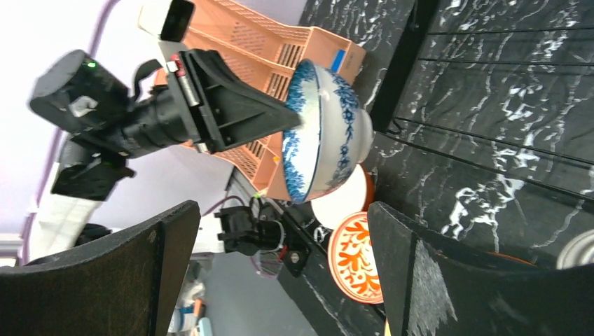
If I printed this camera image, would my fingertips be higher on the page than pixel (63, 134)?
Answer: No.
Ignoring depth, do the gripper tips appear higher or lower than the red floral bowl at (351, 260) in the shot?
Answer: The gripper tips are higher in the shot.
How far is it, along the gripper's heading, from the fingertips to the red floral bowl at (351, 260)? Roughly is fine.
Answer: Estimated 10cm.
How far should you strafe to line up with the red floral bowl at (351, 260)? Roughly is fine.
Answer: 9cm right or so.
